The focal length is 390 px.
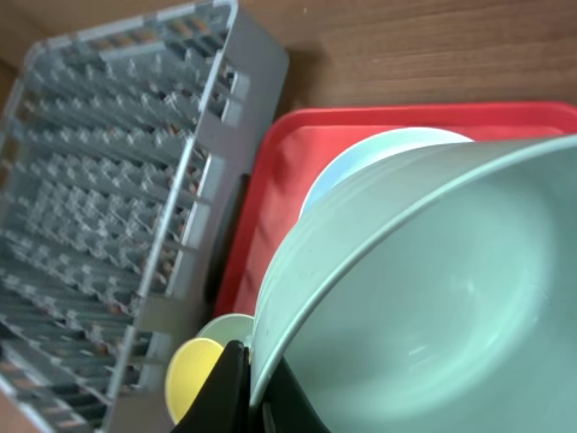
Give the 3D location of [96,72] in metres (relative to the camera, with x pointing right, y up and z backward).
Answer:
(-0.286, 0.215, -0.555)

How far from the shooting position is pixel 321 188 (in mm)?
387

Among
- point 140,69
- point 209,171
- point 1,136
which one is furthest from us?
point 1,136

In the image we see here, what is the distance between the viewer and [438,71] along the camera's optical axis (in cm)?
38.0

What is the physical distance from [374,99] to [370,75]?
0.029 m

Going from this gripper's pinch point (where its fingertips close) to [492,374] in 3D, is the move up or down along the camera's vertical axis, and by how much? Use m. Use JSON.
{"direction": "down", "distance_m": 0.021}

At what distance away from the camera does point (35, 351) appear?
51.1 cm

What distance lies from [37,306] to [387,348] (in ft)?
1.857

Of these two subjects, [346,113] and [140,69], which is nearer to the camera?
[346,113]

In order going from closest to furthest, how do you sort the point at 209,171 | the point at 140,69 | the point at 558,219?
the point at 558,219, the point at 209,171, the point at 140,69

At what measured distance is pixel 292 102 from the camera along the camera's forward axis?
1.490 ft

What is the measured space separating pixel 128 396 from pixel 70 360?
10.8 cm

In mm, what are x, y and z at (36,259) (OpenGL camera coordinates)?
(-403, -68, -586)

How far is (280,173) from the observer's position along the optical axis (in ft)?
1.413

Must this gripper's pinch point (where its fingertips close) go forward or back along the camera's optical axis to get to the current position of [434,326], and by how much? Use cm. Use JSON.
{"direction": "forward", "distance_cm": 5.6}

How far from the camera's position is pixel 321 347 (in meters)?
0.139

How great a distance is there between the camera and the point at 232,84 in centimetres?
40.7

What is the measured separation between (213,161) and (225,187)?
0.032 meters

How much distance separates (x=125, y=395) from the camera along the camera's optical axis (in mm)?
348

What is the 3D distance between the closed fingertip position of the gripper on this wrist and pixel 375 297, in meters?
0.070

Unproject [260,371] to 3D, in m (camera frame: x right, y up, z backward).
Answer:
(-0.005, -0.028, -0.071)

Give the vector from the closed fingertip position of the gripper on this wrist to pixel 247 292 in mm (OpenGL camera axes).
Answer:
(-35, -46, -318)

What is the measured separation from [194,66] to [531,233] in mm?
440

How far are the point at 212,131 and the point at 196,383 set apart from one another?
0.235m

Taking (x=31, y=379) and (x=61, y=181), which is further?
(x=61, y=181)

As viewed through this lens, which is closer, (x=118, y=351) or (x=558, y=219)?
(x=558, y=219)

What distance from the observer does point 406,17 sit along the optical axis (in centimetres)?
41.2
